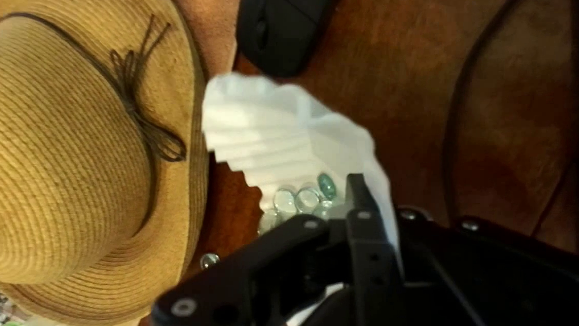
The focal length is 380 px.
How far does pixel [71, 188] lie from the point of view of this shot in centimetres? Round it. Digits only.
24
How far does the black mouse seen at [281, 23] lie from the point of view of this shot in centimetres? Round it. Digits only.
22
How far does pixel [400, 54] lie from the point of view of this shot in centimetres? Round it. Digits only.
21
How far does the straw hat seen at [65, 141] lie from the point of view of this shot in centimetres? Round it. Digits only.
24
How far does pixel [454, 201] lie from the point of view of this shot in centimetres? Round it. Digits only.
21
How far does pixel [570, 149] lie from the point of view of this shot in centimetres? Round it. Digits only.
17
